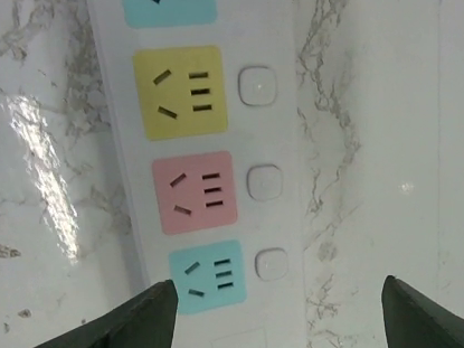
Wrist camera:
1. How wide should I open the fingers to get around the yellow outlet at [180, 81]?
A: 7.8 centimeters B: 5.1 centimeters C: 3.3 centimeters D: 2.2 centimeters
C
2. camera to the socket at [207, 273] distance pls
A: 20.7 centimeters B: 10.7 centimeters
A
